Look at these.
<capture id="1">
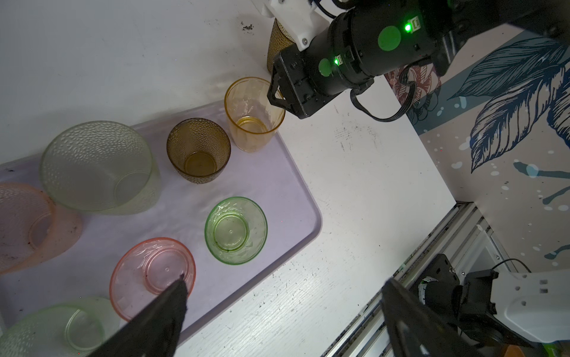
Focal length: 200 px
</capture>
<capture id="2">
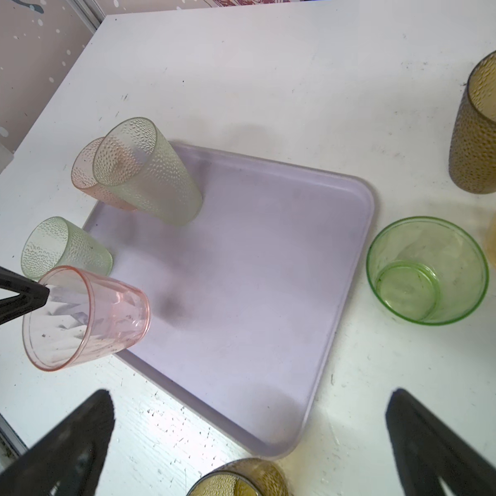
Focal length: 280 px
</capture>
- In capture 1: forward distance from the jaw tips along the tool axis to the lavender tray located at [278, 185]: 0.248 metres.
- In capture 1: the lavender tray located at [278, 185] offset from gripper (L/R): Left by 0.006 metres.
